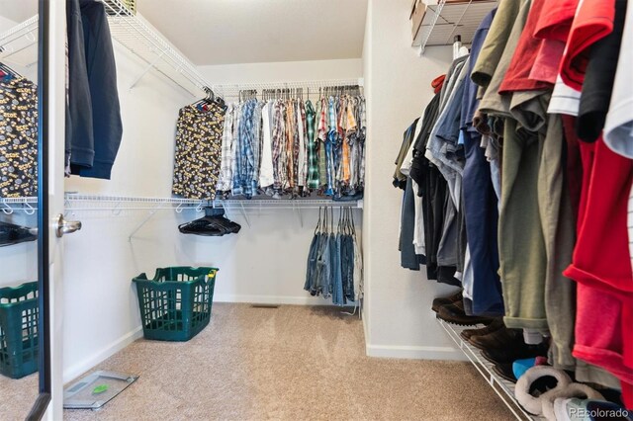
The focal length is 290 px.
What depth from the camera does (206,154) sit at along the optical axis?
2.25 meters

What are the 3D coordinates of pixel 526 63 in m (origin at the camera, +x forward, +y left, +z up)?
(0.52, -0.38, 0.27)

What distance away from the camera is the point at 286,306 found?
2.48 m

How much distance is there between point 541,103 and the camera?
513 mm

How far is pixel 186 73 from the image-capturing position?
2.26 metres

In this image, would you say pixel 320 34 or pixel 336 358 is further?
pixel 320 34

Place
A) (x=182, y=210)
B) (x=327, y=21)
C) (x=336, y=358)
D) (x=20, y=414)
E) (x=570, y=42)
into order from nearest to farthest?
(x=570, y=42) → (x=20, y=414) → (x=336, y=358) → (x=327, y=21) → (x=182, y=210)

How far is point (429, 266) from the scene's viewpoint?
1196mm

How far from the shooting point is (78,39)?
107cm

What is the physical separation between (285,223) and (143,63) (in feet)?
5.12

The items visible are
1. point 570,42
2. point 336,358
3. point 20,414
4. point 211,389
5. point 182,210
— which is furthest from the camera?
point 182,210

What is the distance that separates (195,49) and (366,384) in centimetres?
275

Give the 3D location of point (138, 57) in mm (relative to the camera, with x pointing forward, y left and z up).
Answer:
(1877, 1162, 1000)

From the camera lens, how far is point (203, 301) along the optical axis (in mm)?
1987

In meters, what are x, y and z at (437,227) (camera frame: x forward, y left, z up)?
(1.08, -0.46, -0.07)

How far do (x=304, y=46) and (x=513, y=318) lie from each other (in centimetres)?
244

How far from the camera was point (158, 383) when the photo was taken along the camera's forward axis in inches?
53.0

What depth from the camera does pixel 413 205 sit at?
1.30m

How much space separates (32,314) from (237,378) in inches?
34.2

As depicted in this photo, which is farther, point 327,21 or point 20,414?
point 327,21

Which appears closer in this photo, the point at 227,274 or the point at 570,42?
the point at 570,42

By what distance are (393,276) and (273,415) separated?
890 millimetres

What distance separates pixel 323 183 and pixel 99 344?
5.38 feet
